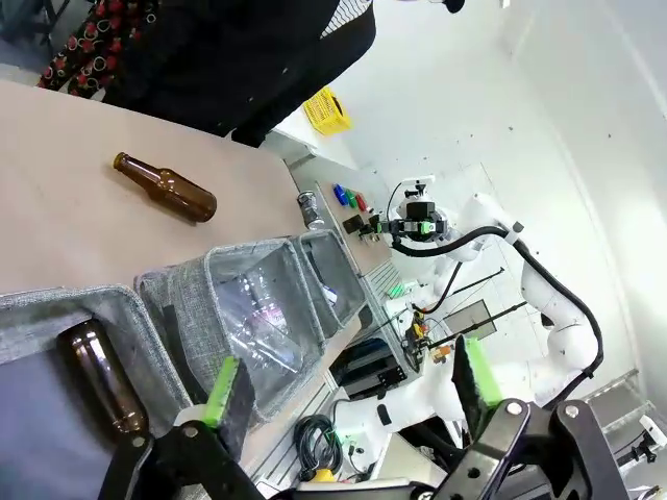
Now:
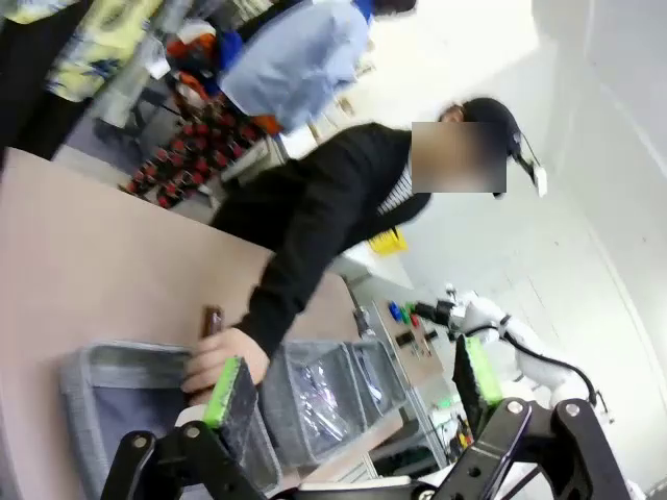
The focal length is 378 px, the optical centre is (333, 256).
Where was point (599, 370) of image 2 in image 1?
[558, 261]
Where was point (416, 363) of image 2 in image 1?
[365, 248]
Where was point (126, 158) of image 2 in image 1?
[37, 58]
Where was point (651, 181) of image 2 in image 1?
[624, 78]
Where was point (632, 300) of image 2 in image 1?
[589, 195]
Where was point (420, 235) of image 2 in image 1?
[364, 115]
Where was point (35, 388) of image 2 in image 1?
out of view
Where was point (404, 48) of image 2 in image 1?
out of view
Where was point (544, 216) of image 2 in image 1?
[498, 100]
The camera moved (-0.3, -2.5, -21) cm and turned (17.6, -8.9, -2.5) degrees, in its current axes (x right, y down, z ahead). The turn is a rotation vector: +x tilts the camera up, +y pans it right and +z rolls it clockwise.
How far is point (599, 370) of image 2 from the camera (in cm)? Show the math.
Match in image 1: (558, 261)
Lens distortion: too large to triangulate
Depth ~ 278.7 cm
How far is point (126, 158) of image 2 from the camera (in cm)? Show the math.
Match in image 1: (37, 58)
Lens distortion: too large to triangulate
Depth ~ 193.3 cm
